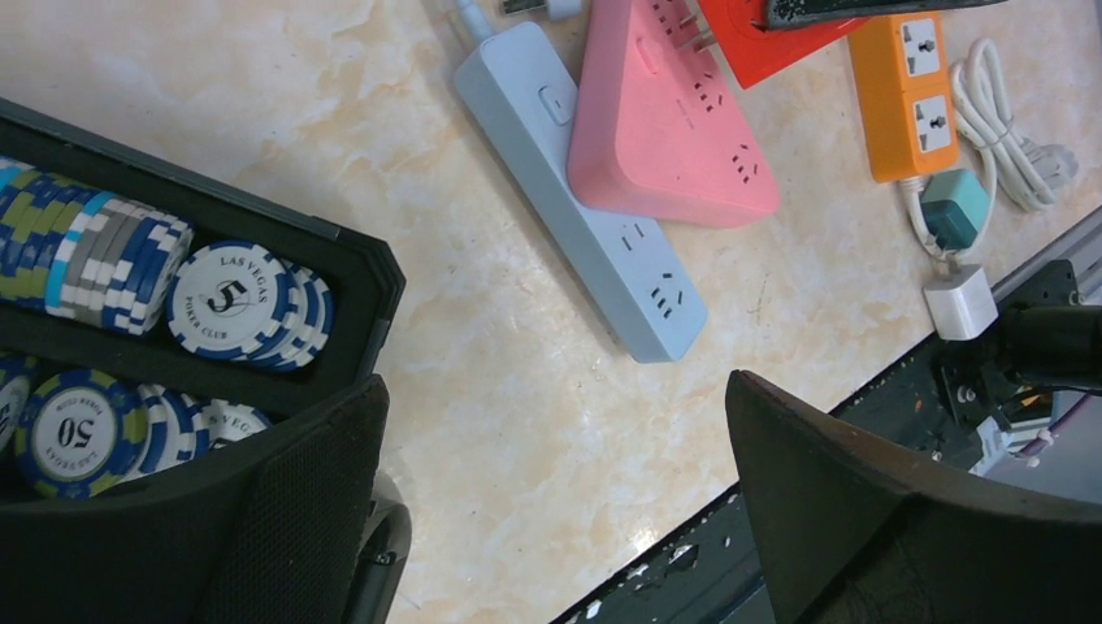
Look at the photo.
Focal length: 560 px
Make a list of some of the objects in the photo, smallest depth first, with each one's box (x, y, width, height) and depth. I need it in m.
poker chip: [0, 351, 39, 100]; 0.160 m
poker chip: [14, 369, 134, 129]; 0.168 m
poker chip: [166, 240, 125, 120]; 0.182 m
black poker chip tray: [0, 99, 405, 322]; 0.200 m
blue power strip: [455, 22, 252, 341]; 0.242 m
pink power strip: [568, 0, 212, 228]; 0.252 m
orange power strip: [849, 12, 110, 170]; 0.356 m
teal plug adapter: [921, 169, 71, 82]; 0.390 m

